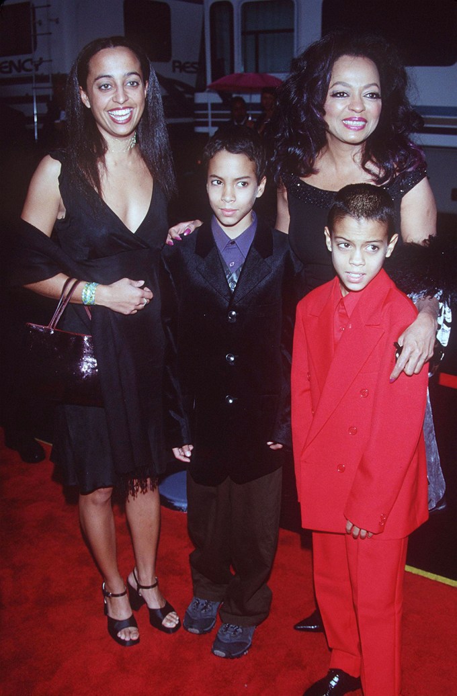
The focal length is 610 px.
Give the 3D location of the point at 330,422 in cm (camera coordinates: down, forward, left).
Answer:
(21, 172, -29)

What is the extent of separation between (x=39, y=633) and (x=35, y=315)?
1972 millimetres

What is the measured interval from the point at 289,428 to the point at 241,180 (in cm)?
80

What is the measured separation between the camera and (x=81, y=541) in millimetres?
2834

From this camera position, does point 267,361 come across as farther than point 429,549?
No

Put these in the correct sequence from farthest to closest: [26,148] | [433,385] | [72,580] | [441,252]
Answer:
1. [26,148]
2. [72,580]
3. [433,385]
4. [441,252]

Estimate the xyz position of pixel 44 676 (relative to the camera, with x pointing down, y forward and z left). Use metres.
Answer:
(1.13, 2.11, 0.64)

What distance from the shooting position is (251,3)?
773cm

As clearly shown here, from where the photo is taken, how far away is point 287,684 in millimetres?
2080

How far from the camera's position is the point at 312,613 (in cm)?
234

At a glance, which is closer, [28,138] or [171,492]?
[171,492]

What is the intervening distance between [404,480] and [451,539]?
109 centimetres

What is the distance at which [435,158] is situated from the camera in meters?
6.55

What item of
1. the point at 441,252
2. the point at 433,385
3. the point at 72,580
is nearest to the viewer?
the point at 441,252

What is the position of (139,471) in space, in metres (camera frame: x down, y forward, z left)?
(0.44, 2.15, 0.31)

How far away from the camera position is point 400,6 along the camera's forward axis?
6109mm

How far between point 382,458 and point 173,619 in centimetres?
120

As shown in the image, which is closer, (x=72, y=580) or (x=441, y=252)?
(x=441, y=252)

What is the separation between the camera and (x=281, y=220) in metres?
2.28

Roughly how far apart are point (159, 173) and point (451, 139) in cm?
530

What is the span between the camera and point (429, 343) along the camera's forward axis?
62.0 inches

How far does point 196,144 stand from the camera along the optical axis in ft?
33.5

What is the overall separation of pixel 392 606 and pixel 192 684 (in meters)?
0.80
